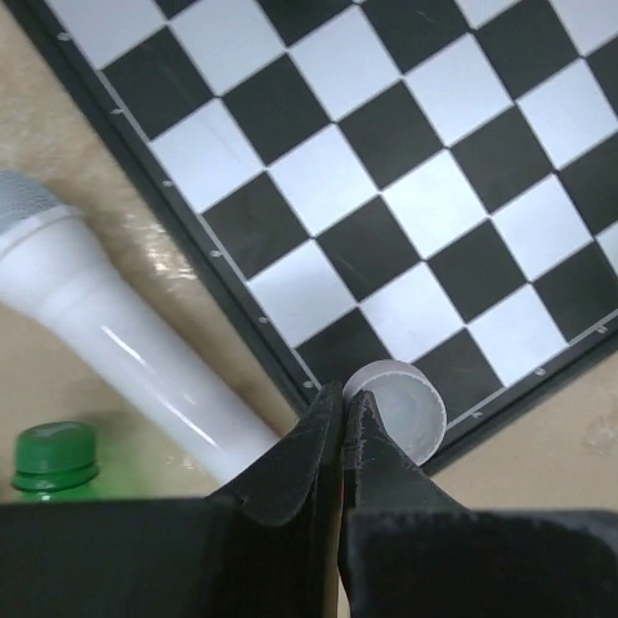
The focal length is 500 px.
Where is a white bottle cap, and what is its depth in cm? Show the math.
Location: (406, 406)
Edges: (363, 368), (442, 438)
Size in the image = √((442 − 363)² + (438 − 368)²) = 106 px
Physical size ≈ 3.1 cm
Distance = focal length × physical size / size in the image = 500 × 3.1 / 106 = 14.6 cm
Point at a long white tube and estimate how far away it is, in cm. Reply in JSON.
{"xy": [110, 322], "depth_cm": 20.3}
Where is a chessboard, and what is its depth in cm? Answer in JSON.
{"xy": [470, 168], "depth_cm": 22.1}
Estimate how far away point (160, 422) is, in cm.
21.4
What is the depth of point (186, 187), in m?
0.214
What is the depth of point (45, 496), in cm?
20.3
